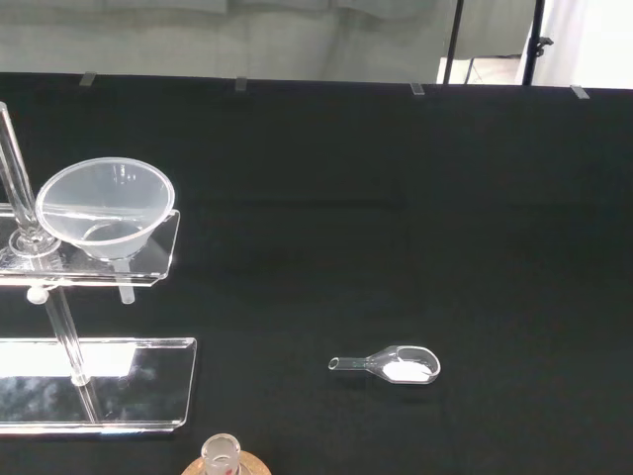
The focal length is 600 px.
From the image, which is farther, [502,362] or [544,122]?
[544,122]

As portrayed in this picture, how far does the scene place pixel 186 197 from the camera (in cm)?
77.2

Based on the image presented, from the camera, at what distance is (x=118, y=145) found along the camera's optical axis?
2.780 feet

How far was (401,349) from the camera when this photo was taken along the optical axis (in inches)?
23.03

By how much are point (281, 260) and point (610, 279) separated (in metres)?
0.382

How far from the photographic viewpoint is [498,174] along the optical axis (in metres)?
0.852

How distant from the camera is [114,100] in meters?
0.937

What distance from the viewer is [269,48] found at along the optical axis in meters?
1.401

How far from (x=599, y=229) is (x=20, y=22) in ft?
3.983

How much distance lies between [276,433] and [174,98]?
608mm

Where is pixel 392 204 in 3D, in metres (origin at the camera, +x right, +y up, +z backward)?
(0.095, 0.045, -0.787)

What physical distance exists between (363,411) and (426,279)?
0.628 feet

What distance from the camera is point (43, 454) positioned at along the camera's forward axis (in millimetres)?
506

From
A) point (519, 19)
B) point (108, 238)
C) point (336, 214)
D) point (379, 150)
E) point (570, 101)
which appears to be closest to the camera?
point (108, 238)

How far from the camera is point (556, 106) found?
100.9 cm

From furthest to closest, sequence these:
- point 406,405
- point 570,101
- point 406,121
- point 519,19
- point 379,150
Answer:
point 519,19 → point 570,101 → point 406,121 → point 379,150 → point 406,405

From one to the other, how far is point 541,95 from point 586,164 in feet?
0.668

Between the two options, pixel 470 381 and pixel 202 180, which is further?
pixel 202 180

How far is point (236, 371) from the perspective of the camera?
57.8 cm

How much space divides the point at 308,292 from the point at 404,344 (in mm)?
119

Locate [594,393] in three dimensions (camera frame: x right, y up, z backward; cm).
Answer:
(26.4, -14.9, -58.6)

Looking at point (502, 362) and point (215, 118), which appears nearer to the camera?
point (502, 362)

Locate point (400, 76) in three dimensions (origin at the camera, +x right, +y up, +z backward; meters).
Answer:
(0.198, 0.400, -1.493)
